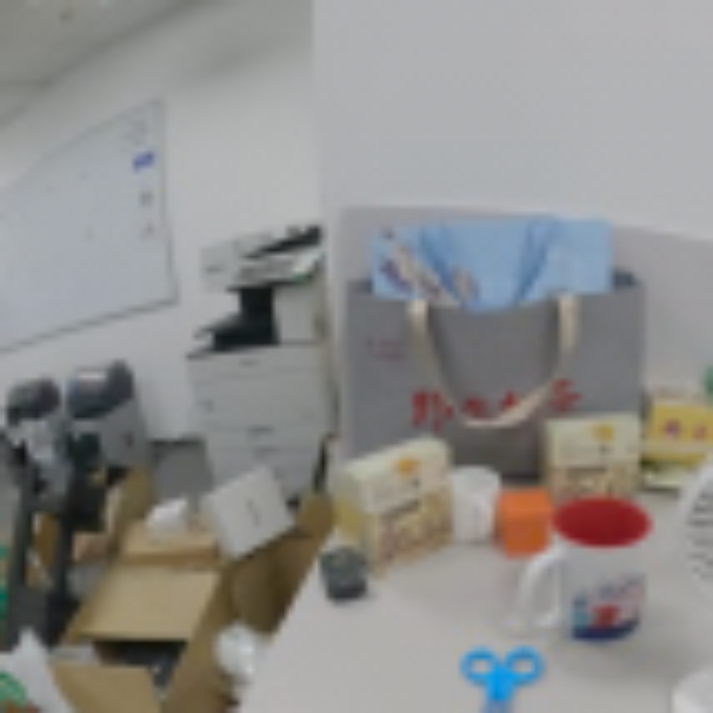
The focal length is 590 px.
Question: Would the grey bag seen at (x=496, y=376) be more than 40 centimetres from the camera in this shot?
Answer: yes

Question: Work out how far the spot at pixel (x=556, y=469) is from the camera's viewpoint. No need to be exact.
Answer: 56 centimetres

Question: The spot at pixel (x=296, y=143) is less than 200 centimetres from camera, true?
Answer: no

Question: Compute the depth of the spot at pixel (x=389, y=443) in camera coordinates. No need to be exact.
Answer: 70 centimetres

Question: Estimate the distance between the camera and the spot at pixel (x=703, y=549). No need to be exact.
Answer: 27 centimetres

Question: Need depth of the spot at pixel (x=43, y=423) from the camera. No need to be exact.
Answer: 308 centimetres

